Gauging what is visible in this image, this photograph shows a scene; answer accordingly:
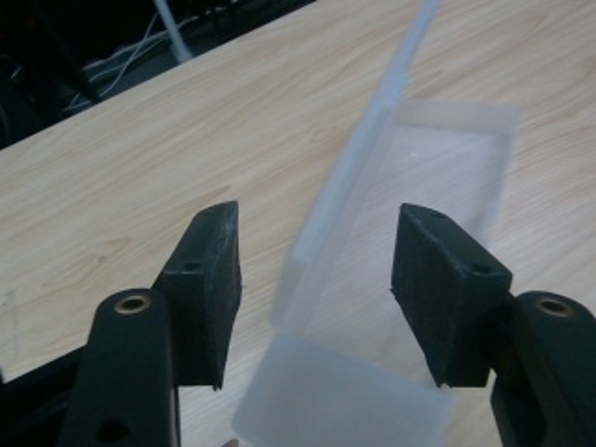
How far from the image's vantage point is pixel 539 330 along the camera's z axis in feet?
0.209

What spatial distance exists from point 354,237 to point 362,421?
0.303ft

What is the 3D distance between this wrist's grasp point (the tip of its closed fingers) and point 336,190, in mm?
24

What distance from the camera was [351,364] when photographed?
0.176 metres

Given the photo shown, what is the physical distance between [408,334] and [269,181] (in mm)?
130

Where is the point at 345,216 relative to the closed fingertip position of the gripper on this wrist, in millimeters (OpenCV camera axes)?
(21, -10, 116)

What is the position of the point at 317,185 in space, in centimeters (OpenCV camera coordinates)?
(1.2, -2.4, 25.1)

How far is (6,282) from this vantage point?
25.6 cm

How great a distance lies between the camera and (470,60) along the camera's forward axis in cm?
29.5

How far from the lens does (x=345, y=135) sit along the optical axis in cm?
27.4

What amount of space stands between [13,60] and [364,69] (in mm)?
1478

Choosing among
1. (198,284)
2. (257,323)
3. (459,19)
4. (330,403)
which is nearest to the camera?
(198,284)

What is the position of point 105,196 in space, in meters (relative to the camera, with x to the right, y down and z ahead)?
(-0.142, -0.020, 0.289)

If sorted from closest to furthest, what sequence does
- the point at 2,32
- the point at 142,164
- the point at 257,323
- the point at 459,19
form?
1. the point at 257,323
2. the point at 142,164
3. the point at 459,19
4. the point at 2,32

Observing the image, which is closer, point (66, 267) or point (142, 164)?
point (66, 267)

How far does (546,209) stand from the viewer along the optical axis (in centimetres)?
20.7

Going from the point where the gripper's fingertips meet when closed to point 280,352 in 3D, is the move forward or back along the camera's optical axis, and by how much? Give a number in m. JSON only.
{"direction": "forward", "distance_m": 0.072}

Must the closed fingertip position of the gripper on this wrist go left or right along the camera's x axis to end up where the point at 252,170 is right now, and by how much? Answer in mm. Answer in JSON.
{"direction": "left", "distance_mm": 37}

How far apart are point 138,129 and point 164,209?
0.352ft

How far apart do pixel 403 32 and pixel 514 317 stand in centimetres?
32.3

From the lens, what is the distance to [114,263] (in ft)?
0.810

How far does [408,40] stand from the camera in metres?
0.174

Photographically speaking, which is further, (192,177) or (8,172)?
(8,172)

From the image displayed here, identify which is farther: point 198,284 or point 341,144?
point 341,144

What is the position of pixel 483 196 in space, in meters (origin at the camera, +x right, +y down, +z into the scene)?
(0.099, -0.014, 0.219)

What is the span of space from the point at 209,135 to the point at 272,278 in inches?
5.71

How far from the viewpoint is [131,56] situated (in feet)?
5.193
